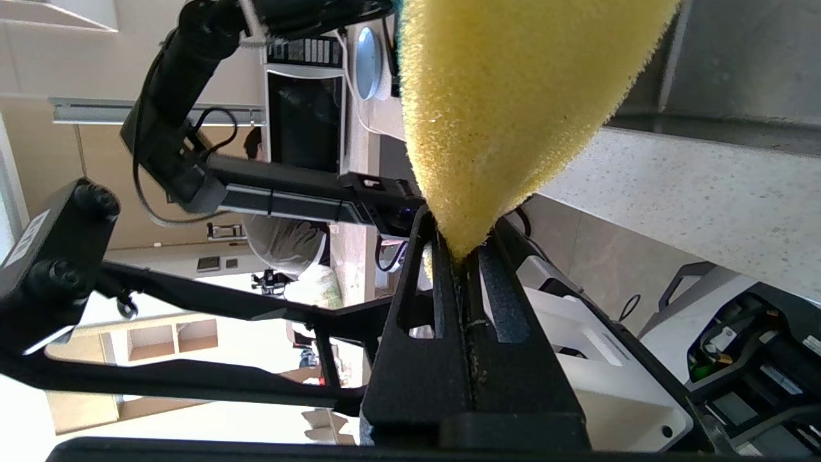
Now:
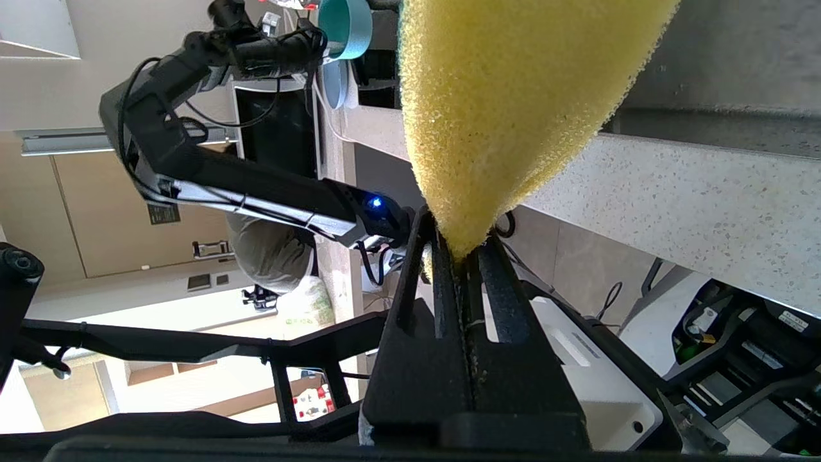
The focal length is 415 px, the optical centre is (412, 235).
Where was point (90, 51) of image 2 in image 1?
[127, 25]
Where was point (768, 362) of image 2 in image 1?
[786, 387]
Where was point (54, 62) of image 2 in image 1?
[94, 33]
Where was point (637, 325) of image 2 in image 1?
[651, 339]
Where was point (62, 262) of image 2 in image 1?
hidden
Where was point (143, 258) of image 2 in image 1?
[156, 236]
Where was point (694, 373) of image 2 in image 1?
[709, 392]
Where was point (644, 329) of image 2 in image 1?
[659, 345]
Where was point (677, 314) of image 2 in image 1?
[694, 331]
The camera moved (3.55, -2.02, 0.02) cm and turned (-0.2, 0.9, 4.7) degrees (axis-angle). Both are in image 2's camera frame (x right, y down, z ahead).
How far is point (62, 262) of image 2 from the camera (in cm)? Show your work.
In image 1: hidden, so can't triangulate
Depth by eye ≈ 291.8 cm
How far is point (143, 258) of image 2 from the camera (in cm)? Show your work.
In image 1: (156, 236)
Lens distortion: small
Without the rotation = (156, 236) rotated by (0.2, -0.9, -4.7) degrees = (148, 256)
Shift in x = 148 - 143 = 5 px, too small to triangulate
Depth by eye ≈ 316.8 cm
